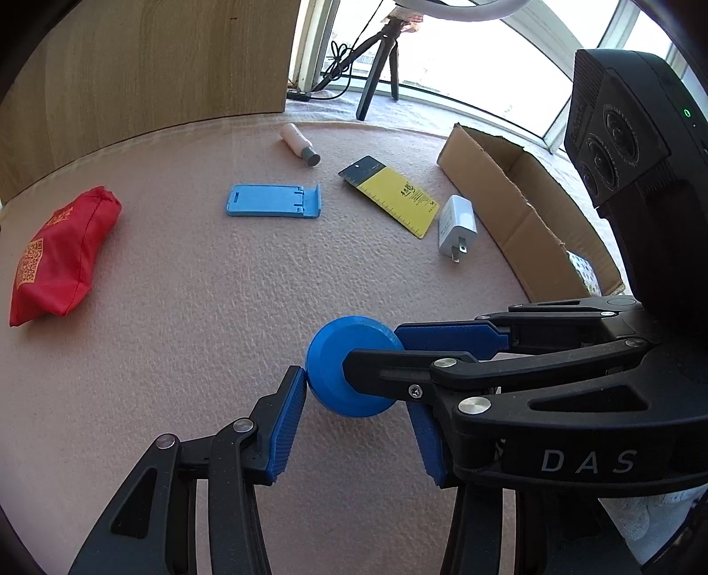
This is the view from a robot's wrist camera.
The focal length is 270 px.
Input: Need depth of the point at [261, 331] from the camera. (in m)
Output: approximately 0.157 m
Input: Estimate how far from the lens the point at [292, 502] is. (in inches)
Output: approximately 4.4 in
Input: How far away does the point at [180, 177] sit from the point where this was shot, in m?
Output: approximately 0.205 m
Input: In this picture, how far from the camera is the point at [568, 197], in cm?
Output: approximately 28.3 cm
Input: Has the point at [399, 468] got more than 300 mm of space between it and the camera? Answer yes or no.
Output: no
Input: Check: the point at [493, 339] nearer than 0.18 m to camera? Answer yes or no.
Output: yes
